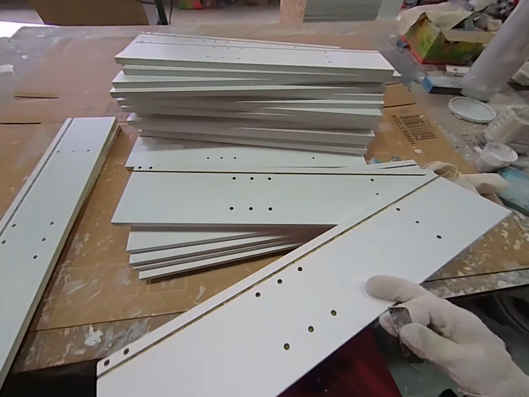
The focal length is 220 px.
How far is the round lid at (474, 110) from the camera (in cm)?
69.7
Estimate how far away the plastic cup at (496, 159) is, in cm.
55.4
